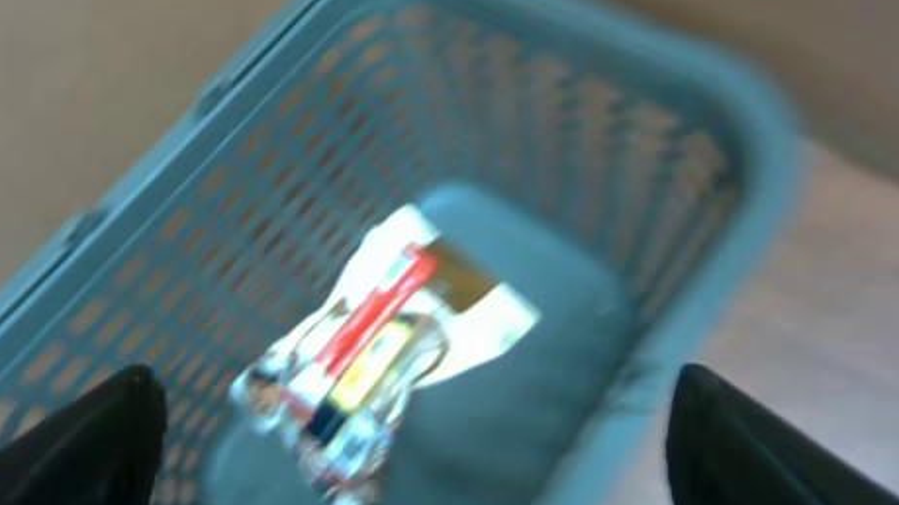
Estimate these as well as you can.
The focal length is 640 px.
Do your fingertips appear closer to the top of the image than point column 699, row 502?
yes
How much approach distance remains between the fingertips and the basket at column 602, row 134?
306 mm
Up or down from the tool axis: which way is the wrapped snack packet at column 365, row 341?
down
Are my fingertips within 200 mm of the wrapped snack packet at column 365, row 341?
no
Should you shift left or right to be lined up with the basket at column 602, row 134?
right
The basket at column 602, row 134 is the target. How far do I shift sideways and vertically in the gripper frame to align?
right 123 mm, then down 82 mm
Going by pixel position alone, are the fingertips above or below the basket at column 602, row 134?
below
